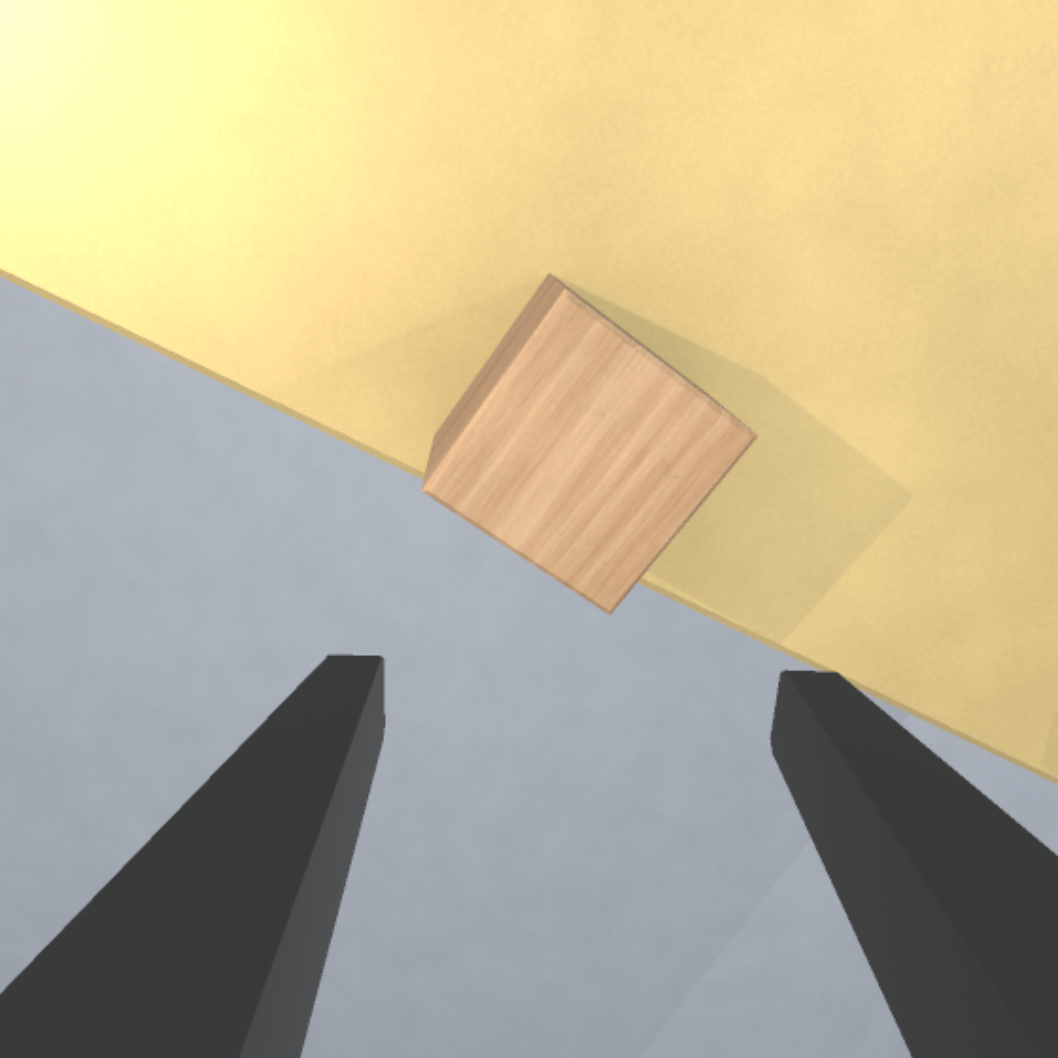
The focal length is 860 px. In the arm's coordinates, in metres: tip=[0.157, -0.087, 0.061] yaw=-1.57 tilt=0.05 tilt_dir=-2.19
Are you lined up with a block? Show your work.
Block: pixel (580, 448)
Going straight down, the gripper lands at: (548, 530)
Offset right in the picture ≈ 0.001 m
Offset up in the picture ≈ 0.027 m
Picture right, in the arm's axes = (cos(yaw), sin(yaw)) = (cos(-1.57), sin(-1.57)) = (0.001, -1.000)
Picture up, in the arm's axes = (-sin(yaw), cos(yaw)) = (1.000, 0.001)
Move = offset right × picture right + offset up × picture up = 0.001 × (0.001, -1.000) + 0.027 × (1.000, 0.001) = (0.027, -0.001) m
Goal = tip + move = (0.157, -0.087) + (0.027, -0.001) = (0.184, -0.088) m
Distance to move = √(0.027² + (-0.001)²) = 0.027 m
Lined up (within 0.02 m)? 0.027 ≥ 0.02, so no
